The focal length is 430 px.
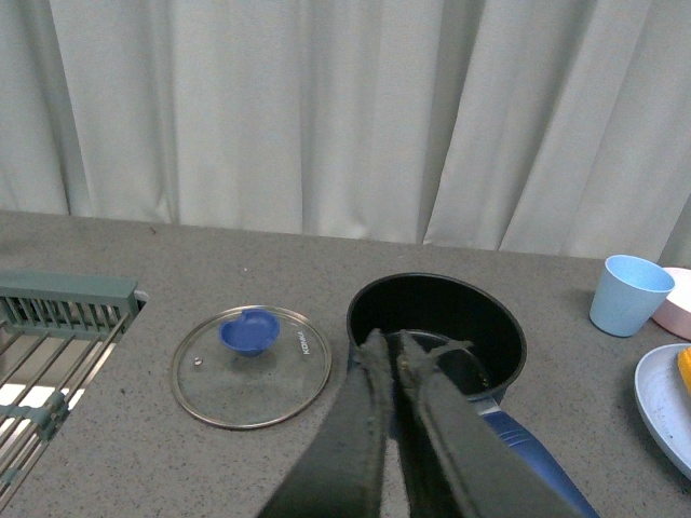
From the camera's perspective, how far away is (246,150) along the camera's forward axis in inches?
25.22

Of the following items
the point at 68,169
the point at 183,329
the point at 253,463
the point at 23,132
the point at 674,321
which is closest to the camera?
the point at 253,463

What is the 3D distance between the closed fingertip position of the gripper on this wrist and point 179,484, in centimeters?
34.1

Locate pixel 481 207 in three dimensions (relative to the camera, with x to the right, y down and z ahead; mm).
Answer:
(215, -92, 681)

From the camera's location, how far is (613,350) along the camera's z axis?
539 millimetres

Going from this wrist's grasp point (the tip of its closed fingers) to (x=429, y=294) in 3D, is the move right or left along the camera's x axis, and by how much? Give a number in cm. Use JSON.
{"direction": "right", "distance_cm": 8.6}

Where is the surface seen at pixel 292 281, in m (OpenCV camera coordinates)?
(-0.075, 0.022, 0.611)

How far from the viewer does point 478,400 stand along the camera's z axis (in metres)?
0.35

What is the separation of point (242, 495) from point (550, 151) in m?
0.57

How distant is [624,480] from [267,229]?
56.7 cm

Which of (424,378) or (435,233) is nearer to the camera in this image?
(424,378)

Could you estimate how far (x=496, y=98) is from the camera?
57.1 cm

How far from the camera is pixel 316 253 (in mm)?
678

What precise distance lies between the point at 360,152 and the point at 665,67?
1.361ft

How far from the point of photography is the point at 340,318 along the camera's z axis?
551 mm

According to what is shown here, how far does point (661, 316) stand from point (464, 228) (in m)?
0.29

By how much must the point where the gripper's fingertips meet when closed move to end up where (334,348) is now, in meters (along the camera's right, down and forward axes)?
(-0.023, 0.078, 0.404)

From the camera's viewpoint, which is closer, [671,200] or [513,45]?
[513,45]

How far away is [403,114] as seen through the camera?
0.59 meters

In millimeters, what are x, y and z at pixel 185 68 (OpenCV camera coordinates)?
(-217, -268, 582)

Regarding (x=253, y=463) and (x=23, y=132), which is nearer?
(x=253, y=463)

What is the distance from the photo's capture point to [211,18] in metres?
0.55

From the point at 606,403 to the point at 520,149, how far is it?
36.5cm

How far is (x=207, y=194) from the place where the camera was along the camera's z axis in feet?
2.27

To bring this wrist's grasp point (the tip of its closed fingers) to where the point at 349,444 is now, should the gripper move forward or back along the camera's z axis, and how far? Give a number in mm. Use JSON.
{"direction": "back", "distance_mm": 36}

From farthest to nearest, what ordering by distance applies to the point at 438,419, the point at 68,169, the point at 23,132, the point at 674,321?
the point at 68,169, the point at 23,132, the point at 674,321, the point at 438,419

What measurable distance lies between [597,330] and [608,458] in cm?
20.6
